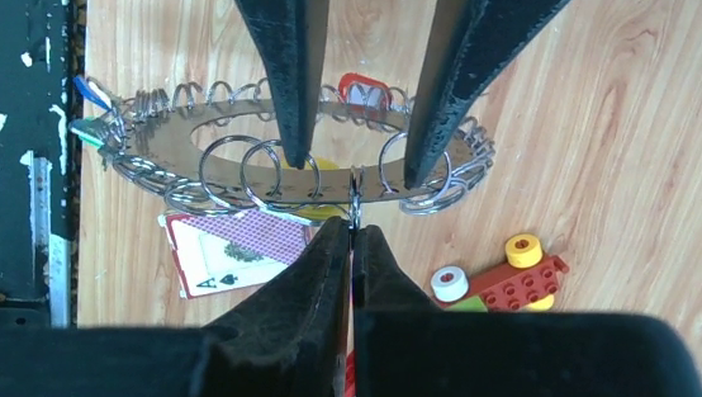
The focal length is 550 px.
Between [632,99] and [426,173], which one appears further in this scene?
[632,99]

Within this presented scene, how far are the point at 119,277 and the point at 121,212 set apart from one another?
0.050 metres

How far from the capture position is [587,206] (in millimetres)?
432

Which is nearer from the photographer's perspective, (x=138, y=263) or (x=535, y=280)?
(x=138, y=263)

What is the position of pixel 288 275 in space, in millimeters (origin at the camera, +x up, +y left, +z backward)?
(-14, 12, -104)

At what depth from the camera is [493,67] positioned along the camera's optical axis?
0.316 feet

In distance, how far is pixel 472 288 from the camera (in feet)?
1.388

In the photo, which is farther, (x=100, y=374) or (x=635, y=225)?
(x=635, y=225)

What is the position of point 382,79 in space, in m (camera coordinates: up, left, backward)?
(0.080, -0.021, -0.358)

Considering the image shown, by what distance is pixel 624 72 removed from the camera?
38.6cm

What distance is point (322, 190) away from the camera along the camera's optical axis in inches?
5.97

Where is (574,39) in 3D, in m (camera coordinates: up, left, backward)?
(0.111, -0.158, -0.369)

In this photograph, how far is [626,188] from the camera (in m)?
0.431

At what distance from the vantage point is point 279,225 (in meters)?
0.369

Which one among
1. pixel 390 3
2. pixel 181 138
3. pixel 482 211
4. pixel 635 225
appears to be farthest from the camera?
pixel 635 225

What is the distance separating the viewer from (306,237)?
14.83 inches

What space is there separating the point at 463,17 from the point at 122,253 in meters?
0.348

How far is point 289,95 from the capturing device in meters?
0.111

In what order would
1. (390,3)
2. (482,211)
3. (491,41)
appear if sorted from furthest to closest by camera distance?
1. (482,211)
2. (390,3)
3. (491,41)

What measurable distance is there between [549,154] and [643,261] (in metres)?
0.152

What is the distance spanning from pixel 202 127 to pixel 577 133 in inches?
12.48

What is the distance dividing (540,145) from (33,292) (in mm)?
374

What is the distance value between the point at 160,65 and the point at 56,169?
95 millimetres
